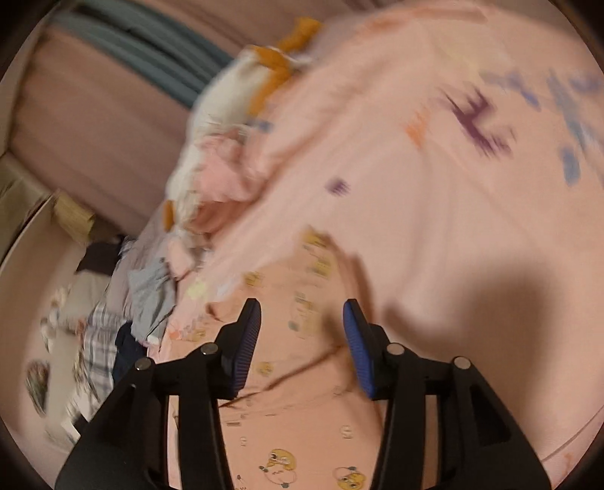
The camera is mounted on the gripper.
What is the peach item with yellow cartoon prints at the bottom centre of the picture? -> A piece of fabric or clothing
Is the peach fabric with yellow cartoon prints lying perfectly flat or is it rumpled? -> It is rumpled, with a raised fold near the gripper.
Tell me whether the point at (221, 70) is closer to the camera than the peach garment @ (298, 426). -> No.
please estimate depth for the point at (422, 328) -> Approximately 13.6 cm.
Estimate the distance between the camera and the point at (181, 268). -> Approximately 56.1 cm.
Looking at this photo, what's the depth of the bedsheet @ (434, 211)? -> Approximately 16.7 cm.
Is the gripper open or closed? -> The gripper is open, with a gap between its two fingers.
